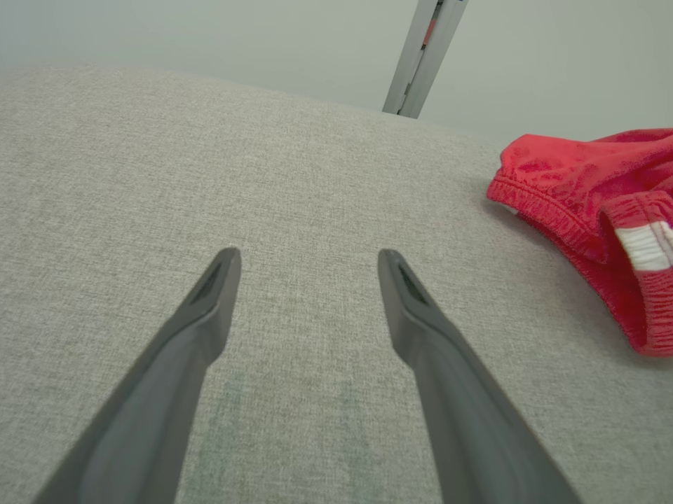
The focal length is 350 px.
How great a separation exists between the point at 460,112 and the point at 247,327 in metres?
0.68

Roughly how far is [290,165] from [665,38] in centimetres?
78.7

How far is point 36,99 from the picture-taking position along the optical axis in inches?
9.76

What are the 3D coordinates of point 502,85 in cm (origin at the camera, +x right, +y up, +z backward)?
(31.3, 31.6, -65.8)

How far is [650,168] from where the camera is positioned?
0.23 meters

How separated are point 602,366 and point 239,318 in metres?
0.19

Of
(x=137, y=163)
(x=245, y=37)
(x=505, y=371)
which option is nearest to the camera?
(x=505, y=371)

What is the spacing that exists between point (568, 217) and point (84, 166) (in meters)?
0.31

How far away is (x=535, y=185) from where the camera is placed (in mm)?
240

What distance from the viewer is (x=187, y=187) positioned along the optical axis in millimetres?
208

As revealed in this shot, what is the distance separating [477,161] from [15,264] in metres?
0.35

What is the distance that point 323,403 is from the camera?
0.475 ft

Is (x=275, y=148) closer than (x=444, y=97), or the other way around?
(x=275, y=148)

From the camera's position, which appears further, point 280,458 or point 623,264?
point 623,264

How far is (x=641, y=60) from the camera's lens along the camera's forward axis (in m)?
0.64

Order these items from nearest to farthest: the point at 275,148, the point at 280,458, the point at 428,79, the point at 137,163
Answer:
the point at 280,458, the point at 137,163, the point at 275,148, the point at 428,79

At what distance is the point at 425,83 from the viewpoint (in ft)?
2.13

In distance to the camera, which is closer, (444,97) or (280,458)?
(280,458)

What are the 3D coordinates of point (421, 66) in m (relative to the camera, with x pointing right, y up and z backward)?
(0.158, 0.343, -0.629)

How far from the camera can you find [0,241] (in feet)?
0.50

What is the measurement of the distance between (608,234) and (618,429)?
0.348 ft

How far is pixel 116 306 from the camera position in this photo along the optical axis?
14.7 cm

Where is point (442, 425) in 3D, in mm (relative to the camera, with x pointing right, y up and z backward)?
(20, -33, -68)
